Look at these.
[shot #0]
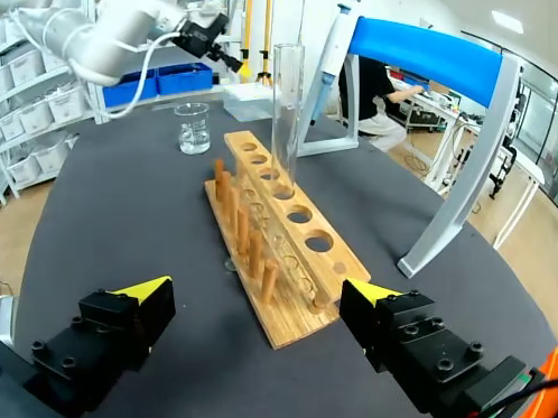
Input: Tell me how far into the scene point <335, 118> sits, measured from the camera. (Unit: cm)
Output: 269 centimetres
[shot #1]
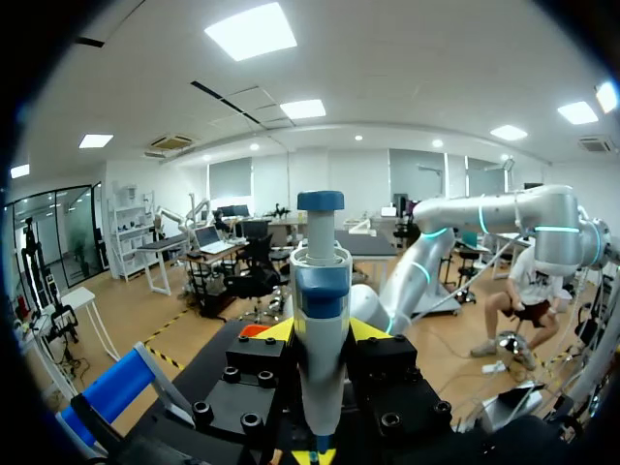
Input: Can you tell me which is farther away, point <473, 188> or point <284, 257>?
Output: point <473, 188>
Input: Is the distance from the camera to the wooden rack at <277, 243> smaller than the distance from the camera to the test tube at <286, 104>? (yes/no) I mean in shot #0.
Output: no
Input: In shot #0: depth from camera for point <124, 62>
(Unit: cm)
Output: 27 centimetres
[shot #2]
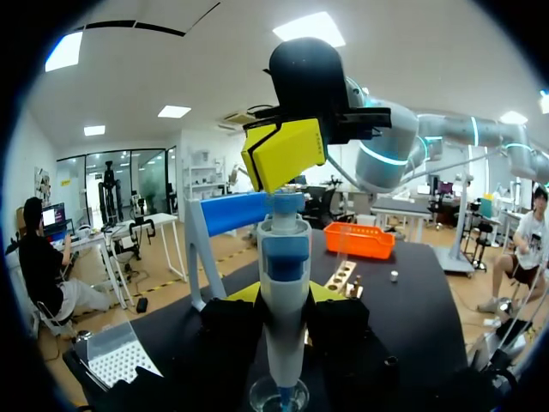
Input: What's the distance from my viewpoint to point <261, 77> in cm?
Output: 216 centimetres
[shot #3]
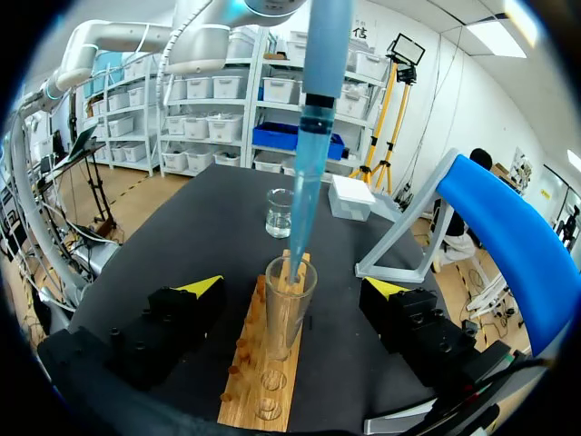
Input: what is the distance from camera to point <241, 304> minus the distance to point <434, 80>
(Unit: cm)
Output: -121 centimetres
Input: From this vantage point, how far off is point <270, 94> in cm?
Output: 149 centimetres
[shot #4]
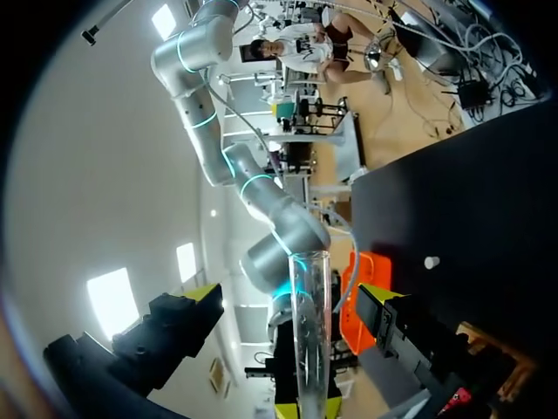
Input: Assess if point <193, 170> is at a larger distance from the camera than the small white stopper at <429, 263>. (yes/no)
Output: yes
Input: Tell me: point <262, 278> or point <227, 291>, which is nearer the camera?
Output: point <262, 278>
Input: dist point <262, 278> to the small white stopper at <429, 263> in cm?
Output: 31 centimetres
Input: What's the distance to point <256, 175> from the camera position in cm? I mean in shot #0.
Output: 23 centimetres
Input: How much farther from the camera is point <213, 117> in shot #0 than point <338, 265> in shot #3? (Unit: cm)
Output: 20 centimetres
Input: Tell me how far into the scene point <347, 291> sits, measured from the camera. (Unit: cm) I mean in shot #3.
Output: 30 centimetres
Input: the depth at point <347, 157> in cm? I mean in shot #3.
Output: 181 centimetres
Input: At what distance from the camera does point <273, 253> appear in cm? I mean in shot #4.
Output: 35 centimetres
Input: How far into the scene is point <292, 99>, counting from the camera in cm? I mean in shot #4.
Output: 342 centimetres
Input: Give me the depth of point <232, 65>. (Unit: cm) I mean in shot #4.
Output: 408 centimetres
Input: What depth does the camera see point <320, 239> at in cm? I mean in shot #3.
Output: 41 centimetres
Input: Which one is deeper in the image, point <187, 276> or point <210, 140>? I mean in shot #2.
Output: point <210, 140>
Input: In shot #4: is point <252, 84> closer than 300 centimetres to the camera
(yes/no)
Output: no
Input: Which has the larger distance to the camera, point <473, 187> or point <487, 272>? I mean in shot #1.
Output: point <473, 187>
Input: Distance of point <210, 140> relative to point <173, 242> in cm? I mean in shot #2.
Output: 325 centimetres
